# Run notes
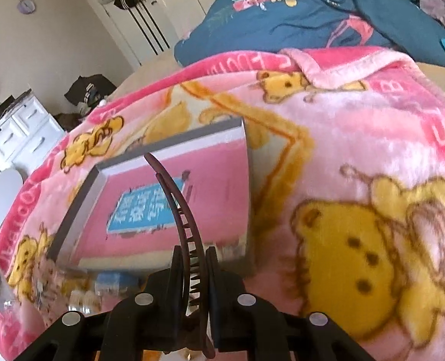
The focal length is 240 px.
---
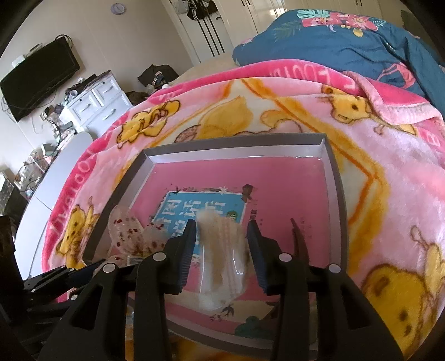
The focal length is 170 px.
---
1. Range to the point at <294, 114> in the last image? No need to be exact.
0.27 m
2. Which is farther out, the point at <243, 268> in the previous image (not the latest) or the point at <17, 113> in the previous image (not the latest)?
the point at <17, 113> in the previous image (not the latest)
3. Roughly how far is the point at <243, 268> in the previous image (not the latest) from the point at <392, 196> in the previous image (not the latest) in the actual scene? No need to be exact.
0.18 m
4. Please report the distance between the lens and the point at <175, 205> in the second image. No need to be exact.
0.23 m
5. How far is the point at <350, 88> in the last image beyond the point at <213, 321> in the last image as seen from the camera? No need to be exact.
0.12 m
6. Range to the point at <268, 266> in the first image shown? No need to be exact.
0.21 m
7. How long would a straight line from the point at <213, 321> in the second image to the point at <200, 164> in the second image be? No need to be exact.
0.22 m
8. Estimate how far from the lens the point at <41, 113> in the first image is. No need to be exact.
1.26 m
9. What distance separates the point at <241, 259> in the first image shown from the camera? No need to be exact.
0.19 m
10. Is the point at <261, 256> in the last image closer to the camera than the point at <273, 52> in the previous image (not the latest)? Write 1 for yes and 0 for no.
1
